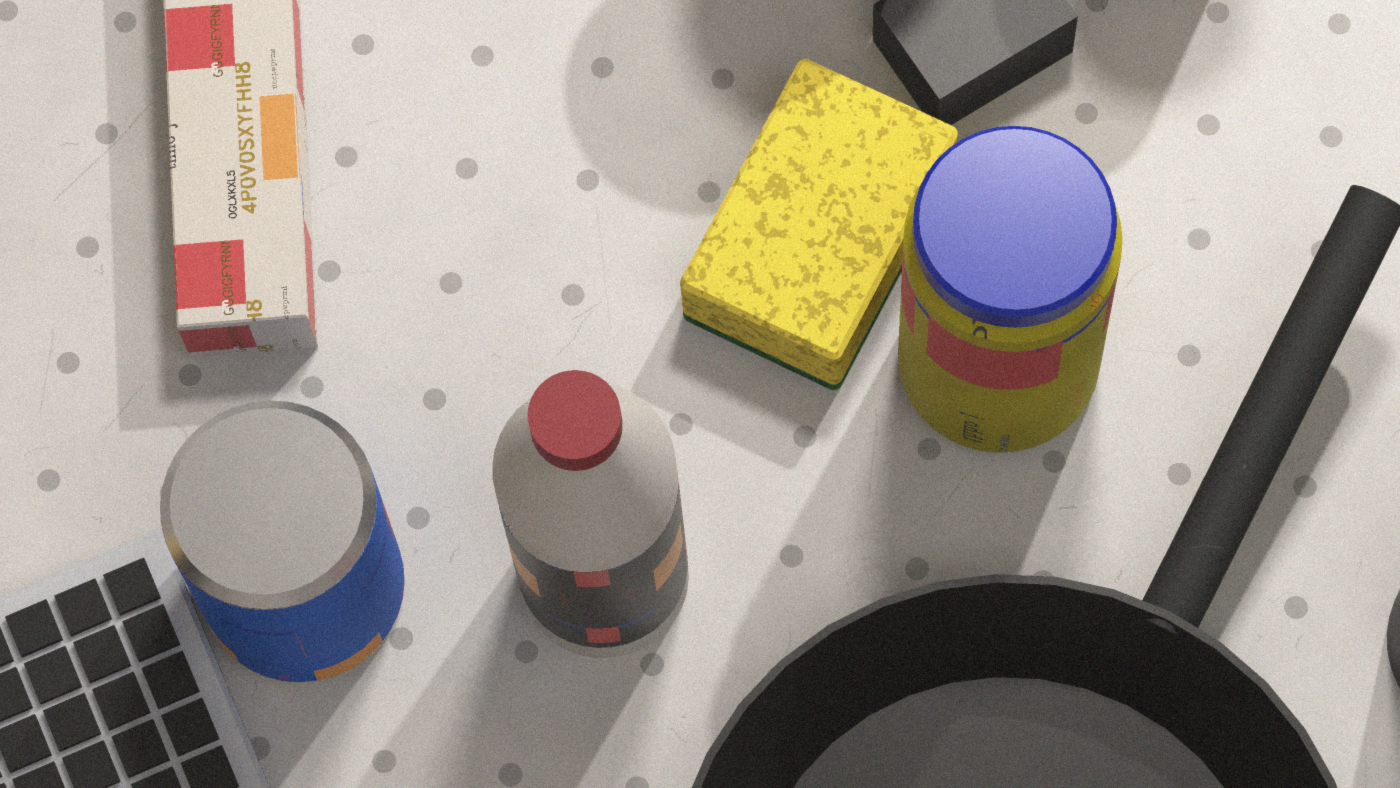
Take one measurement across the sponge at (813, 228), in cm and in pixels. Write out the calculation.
Actual span ≈ 10.6 cm
Endpoints: (752, 352), (881, 94)
Span in pixels = √((881 − 752)² + (352 − 94)²) = 288 px
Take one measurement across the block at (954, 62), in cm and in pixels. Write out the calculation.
Actual span ≈ 6.3 cm
Endpoints: (888, 62), (1055, 62)
Span in pixels = 1055 − 888 = 167 px
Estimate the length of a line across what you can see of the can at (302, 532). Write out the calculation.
Actual span ≈ 7.2 cm
Endpoints: (189, 589), (379, 494)
Span in pixels = √((379 − 189)² + (589 − 494)²) = 212 px
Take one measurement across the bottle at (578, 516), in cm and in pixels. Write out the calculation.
Actual span ≈ 6.0 cm
Endpoints: (506, 534), (679, 493)
Span in pixels = √((679 − 506)² + (534 − 493)²) = 178 px
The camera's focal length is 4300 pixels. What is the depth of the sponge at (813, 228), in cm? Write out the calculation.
Distance from the camera = focal length × actual span ÷ span in pixels = 4300 × 10.6 ÷ 288 = 158.3 cm
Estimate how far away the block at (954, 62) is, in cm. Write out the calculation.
Distance from the camera = focal length × actual span ÷ span in pixels = 4300 × 6.3 ÷ 167 = 162.2 cm
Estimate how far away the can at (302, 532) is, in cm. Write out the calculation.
Distance from the camera = focal length × actual span ÷ span in pixels = 4300 × 7.2 ÷ 212 = 146.0 cm
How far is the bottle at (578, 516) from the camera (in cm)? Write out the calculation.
Distance from the camera = focal length × actual span ÷ span in pixels = 4300 × 6.0 ÷ 178 = 144.9 cm
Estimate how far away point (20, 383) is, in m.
1.591
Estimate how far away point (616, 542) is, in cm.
142.2
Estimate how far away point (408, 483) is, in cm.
157.5
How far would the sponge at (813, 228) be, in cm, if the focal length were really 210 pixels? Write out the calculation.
Distance from the camera = focal length × actual span ÷ span in pixels = 210 × 10.6 ÷ 288 = 7.7 cm
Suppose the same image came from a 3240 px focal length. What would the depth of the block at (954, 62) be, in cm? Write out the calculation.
Distance from the camera = focal length × actual span ÷ span in pixels = 3240 × 6.3 ÷ 167 = 122.2 cm
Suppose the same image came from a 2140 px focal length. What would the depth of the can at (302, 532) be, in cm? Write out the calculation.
Distance from the camera = focal length × actual span ÷ span in pixels = 2140 × 7.2 ÷ 212 = 72.7 cm
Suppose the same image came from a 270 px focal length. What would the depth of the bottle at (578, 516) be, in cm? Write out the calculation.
Distance from the camera = focal length × actual span ÷ span in pixels = 270 × 6.0 ÷ 178 = 9.1 cm
